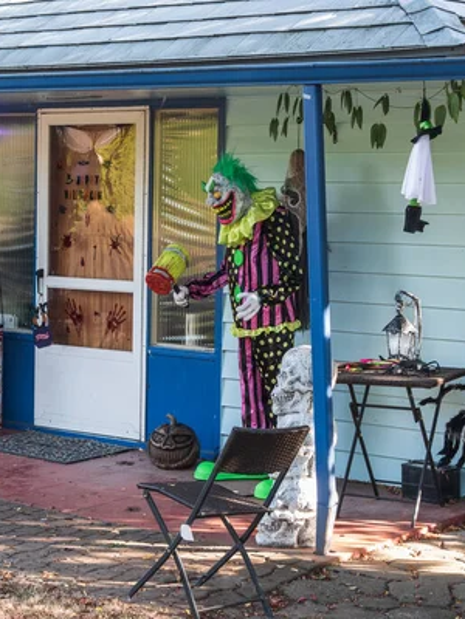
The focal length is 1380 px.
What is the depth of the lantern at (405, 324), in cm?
754.7
